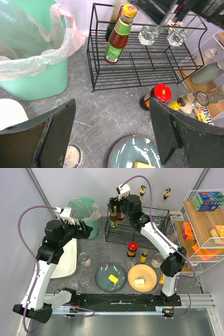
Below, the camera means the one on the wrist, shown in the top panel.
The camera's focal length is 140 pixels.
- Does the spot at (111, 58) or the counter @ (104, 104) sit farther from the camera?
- the counter @ (104, 104)
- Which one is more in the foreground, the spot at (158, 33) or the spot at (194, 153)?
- the spot at (194, 153)
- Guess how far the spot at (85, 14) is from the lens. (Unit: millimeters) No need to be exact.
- 604 mm
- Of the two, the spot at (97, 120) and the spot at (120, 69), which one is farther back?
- the spot at (120, 69)
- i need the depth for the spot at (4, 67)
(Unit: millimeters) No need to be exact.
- 256 mm
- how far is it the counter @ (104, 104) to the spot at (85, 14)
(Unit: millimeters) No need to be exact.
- 404 mm
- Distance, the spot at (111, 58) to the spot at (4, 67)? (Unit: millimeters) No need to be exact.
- 269 mm
